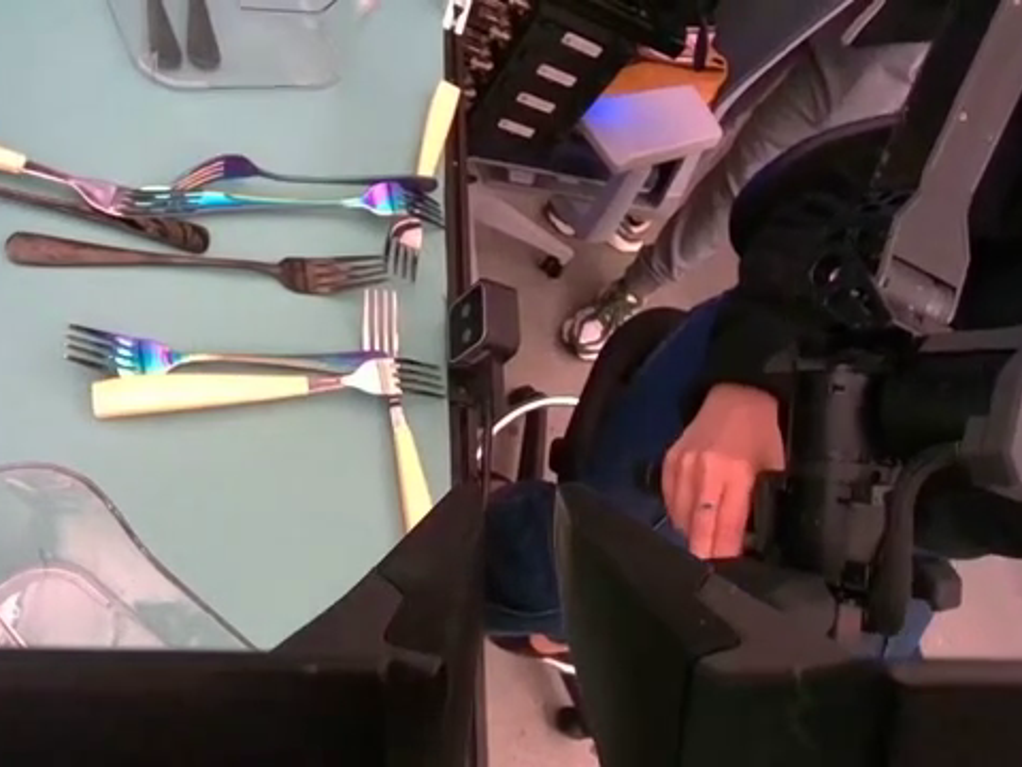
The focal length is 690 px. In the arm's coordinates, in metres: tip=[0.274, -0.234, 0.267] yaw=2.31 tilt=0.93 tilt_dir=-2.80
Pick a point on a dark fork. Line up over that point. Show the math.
Dark fork: at (309, 275)
Going straight down, the gripper lands at: (206, 669)
Error right in the picture ≈ 0.023 m
Error up in the picture ≈ 0.228 m
Picture right, in the arm's axes = (cos(yaw), sin(yaw)) = (cos(2.31), sin(2.31)) = (-0.674, 0.739)
Picture up, in the arm's axes = (-sin(yaw), cos(yaw)) = (-0.739, -0.674)
Move = error right × picture right + error up × picture up = 0.023 × (-0.674, 0.739) + 0.228 × (-0.739, -0.674) = (-0.184, -0.137) m
Goal = tip + move = (0.274, -0.234) + (-0.184, -0.137) = (0.090, -0.371) m
Length of the move = √((-0.184)² + (-0.137)²) = 0.229 m
Already lined up (within 0.02 m)? 0.229 ≥ 0.02, so no
